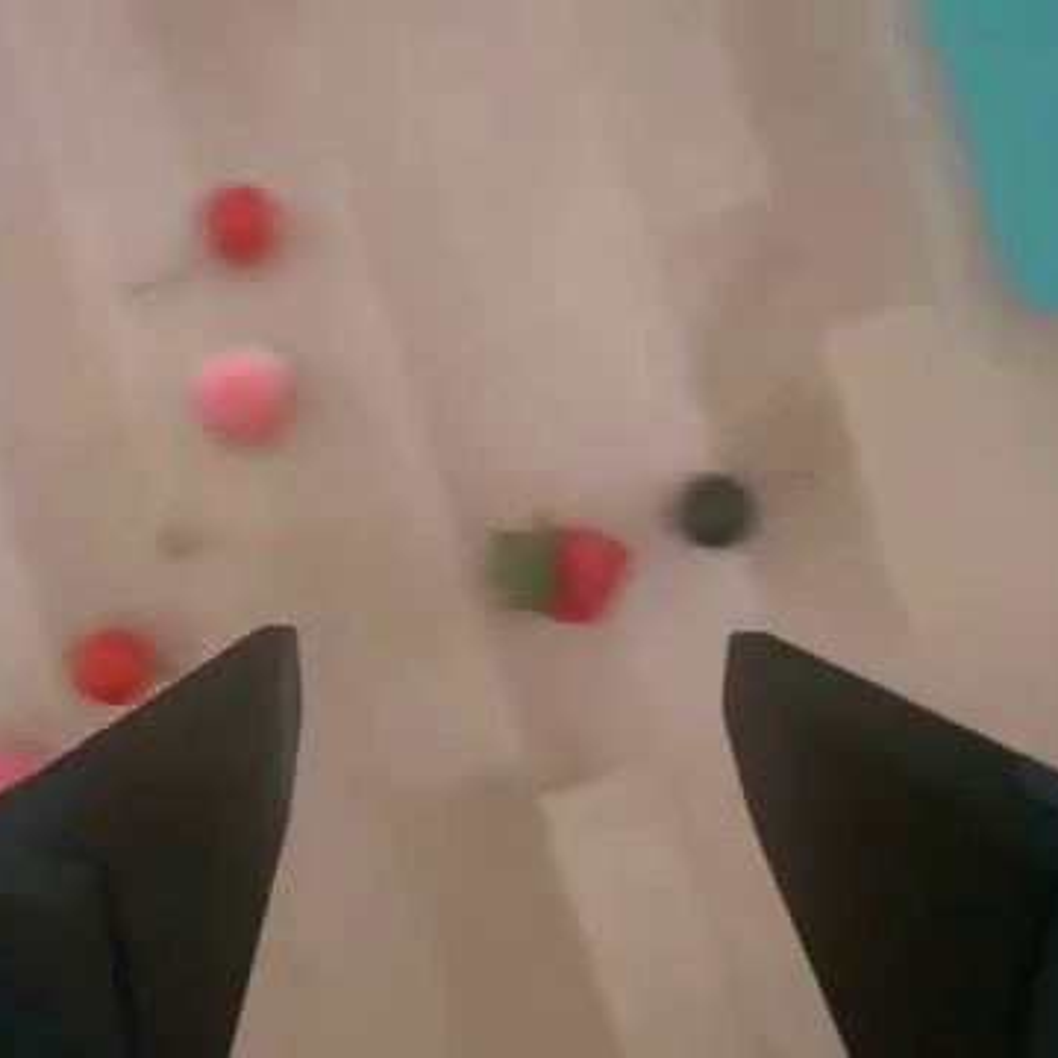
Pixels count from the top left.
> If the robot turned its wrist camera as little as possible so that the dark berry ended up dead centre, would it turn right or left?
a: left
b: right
b
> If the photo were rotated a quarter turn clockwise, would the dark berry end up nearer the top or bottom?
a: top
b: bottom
b
